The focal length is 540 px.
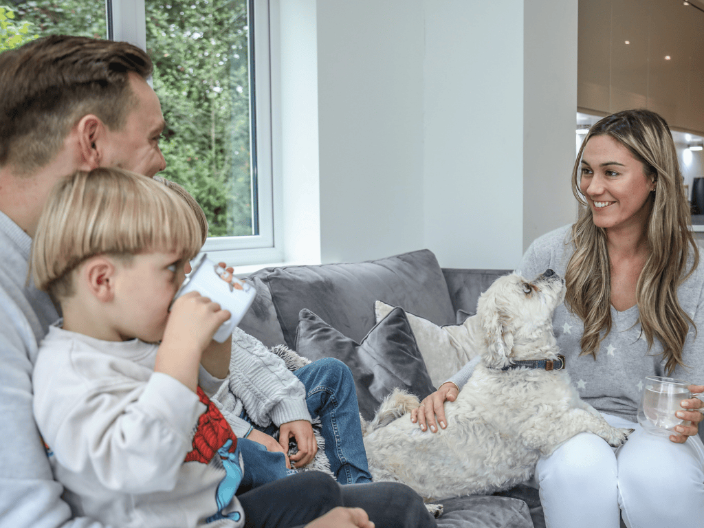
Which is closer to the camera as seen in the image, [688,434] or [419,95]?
[688,434]

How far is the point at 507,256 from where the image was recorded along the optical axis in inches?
117

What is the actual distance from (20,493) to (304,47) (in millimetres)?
2367

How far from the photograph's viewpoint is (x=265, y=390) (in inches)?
52.6

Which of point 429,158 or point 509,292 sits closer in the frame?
point 509,292

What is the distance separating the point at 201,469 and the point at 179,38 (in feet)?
6.98

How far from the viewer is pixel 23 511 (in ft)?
2.01

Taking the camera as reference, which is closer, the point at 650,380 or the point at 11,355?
the point at 11,355

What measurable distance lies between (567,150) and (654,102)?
6.66 feet

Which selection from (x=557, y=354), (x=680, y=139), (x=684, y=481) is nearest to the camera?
(x=684, y=481)

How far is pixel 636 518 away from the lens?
1365 millimetres

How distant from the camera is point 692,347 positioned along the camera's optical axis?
5.20 feet

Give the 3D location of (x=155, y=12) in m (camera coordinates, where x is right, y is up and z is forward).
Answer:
(-0.83, 1.06, 2.29)

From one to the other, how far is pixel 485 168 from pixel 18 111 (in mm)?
2599

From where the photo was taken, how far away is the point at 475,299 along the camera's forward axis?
2.64 m

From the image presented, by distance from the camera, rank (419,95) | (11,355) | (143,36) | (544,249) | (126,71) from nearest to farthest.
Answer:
(11,355) → (126,71) → (544,249) → (143,36) → (419,95)

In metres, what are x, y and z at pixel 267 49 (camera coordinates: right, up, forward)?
(-0.42, 1.06, 2.68)

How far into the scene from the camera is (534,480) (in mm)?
1635

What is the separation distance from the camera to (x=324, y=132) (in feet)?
8.57

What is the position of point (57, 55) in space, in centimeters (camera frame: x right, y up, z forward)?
(-40, 28, 73)

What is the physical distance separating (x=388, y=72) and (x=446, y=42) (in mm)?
426

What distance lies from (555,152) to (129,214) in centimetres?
293

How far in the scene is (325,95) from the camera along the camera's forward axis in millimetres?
2598
